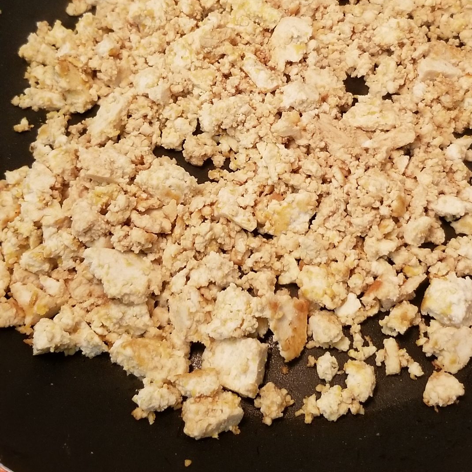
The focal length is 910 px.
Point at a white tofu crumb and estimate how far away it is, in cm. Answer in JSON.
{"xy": [121, 274], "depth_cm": 37.8}
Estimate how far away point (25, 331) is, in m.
0.379
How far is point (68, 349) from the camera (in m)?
0.378
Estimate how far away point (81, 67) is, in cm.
41.5
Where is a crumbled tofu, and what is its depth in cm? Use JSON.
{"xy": [150, 358], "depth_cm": 37.3}
